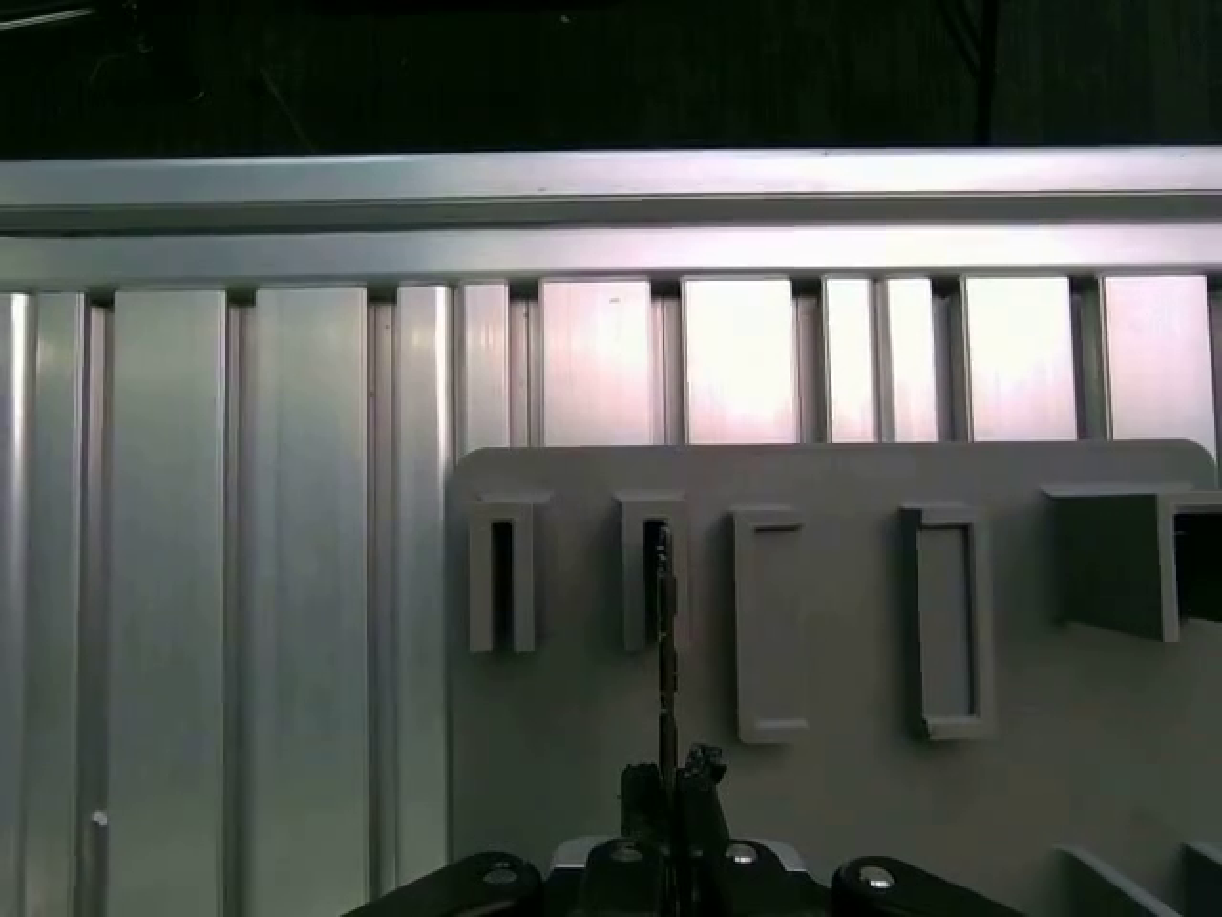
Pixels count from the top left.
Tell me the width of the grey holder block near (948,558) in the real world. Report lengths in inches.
0.8 in
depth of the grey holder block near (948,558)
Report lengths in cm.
19.4 cm
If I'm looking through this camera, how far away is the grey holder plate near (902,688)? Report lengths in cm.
20.0 cm
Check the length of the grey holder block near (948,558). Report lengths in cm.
5.8 cm
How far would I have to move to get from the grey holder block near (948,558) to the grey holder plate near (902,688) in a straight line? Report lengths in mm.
37 mm
